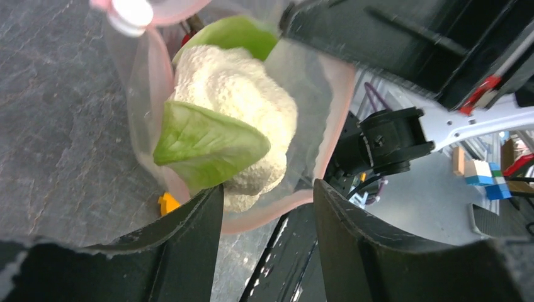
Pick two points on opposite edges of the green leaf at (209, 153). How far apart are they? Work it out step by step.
True size ~ 4.6 cm
Edge pixels: (160, 137), (248, 166)
Apparent size = sqrt((248 - 160)**2 + (166 - 137)**2) = 93 px
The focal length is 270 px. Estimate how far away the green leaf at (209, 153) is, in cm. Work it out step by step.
Distance from the camera = focal length * true size / apparent size = 270 * 4.6 / 93 = 13.4 cm
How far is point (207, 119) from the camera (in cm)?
12.9
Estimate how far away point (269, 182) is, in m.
0.14
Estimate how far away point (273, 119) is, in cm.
14.7
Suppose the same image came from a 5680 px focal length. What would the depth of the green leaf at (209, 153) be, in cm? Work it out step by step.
Distance from the camera = focal length * true size / apparent size = 5680 * 4.6 / 93 = 280.9 cm
